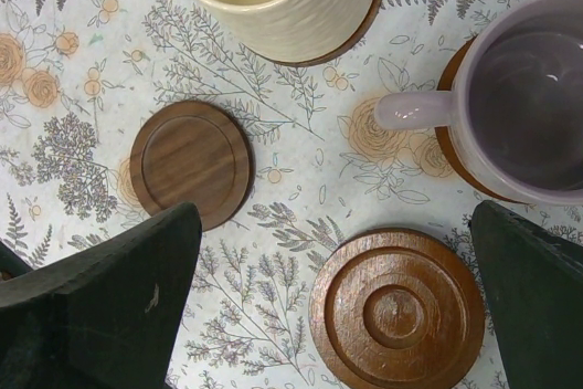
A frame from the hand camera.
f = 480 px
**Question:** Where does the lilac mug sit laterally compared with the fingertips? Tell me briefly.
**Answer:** 13.0cm to the right.

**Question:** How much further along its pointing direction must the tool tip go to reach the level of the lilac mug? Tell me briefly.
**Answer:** Estimated 11.4cm.

